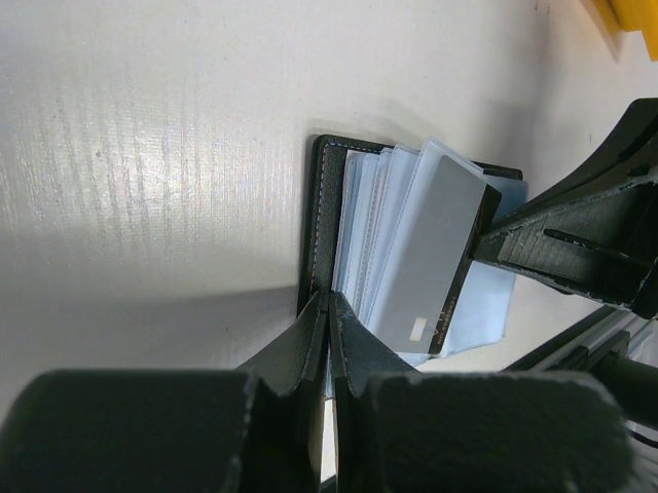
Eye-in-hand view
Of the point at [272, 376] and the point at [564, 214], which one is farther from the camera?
The point at [564, 214].
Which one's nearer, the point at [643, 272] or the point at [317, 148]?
The point at [317, 148].
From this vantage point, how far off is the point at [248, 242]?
12.4 cm.
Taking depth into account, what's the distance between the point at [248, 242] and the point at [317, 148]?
3.9 cm.
